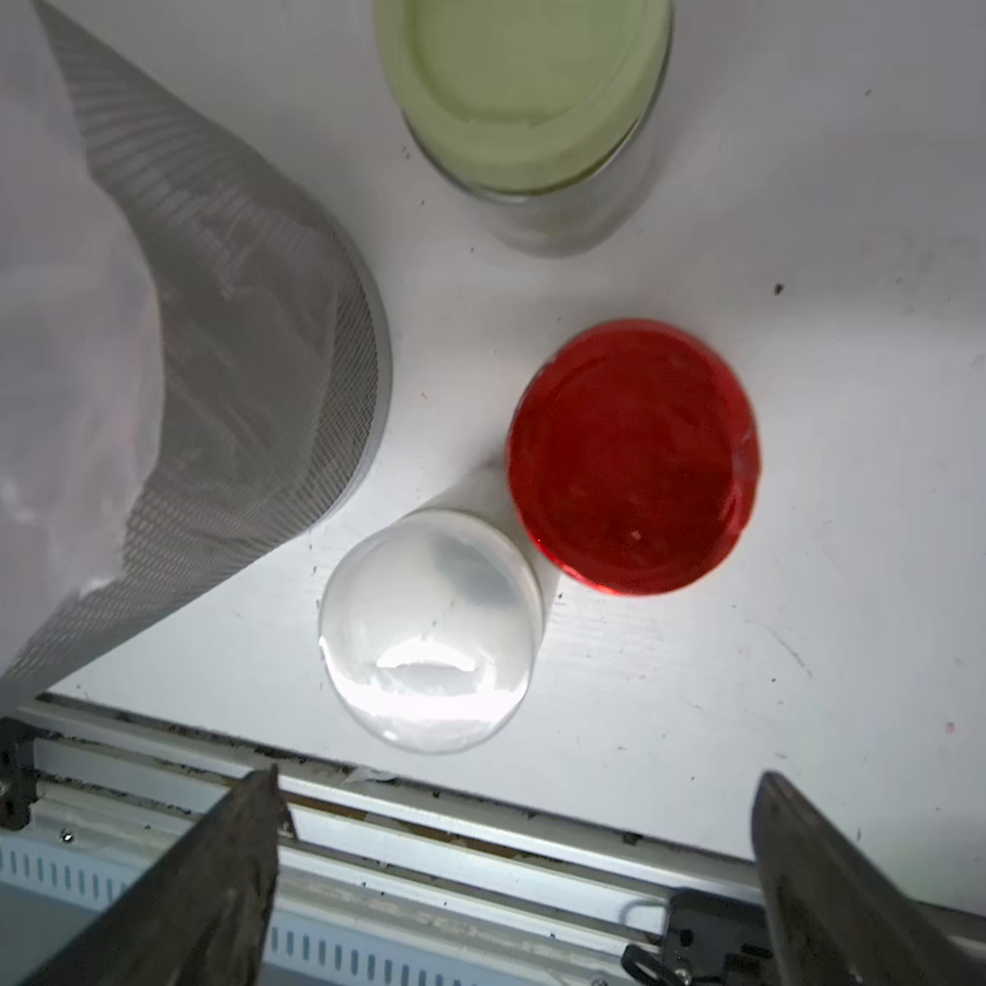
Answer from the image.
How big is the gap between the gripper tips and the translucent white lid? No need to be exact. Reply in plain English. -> It measures 61 millimetres.
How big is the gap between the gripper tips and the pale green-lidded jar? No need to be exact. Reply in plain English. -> It measures 166 millimetres.
